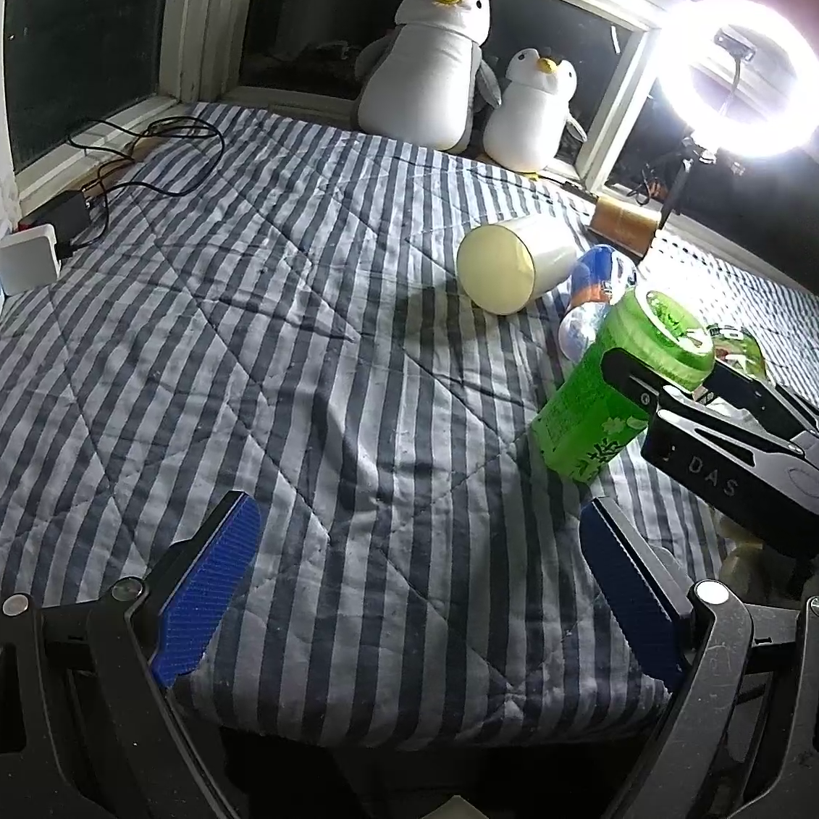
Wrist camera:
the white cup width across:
6.3 centimeters
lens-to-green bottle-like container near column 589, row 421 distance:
23.6 centimeters
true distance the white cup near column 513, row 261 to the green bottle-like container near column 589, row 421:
14.2 centimeters
